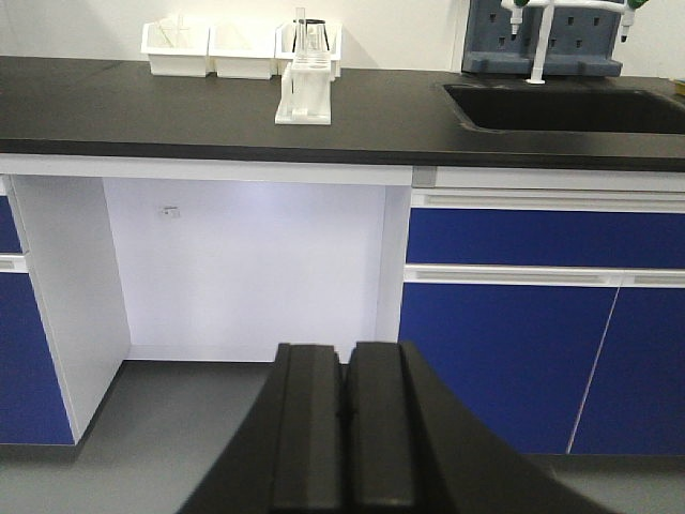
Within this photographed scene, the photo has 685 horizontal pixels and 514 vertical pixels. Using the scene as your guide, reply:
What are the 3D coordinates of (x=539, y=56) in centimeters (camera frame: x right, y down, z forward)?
(48.9, -45.2, 131.4)

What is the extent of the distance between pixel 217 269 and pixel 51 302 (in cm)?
39.6

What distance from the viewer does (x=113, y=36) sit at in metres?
1.447

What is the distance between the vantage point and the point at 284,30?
51.53 inches

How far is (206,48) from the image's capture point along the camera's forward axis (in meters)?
1.250

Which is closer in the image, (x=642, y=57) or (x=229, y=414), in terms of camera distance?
(x=229, y=414)

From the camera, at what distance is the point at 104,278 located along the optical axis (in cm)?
125.7

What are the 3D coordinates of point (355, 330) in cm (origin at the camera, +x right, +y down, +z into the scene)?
(3.8, 24.3, 140.5)

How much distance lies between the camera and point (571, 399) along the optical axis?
1065mm

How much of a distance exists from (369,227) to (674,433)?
78.0cm

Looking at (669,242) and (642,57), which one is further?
(642,57)

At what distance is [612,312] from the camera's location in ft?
3.202

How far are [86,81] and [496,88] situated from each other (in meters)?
0.949

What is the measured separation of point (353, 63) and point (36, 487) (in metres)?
1.261

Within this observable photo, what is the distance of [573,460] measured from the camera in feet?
3.953

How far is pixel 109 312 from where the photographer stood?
4.242 ft

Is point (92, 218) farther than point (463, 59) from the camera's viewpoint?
No

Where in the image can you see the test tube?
(299,38)
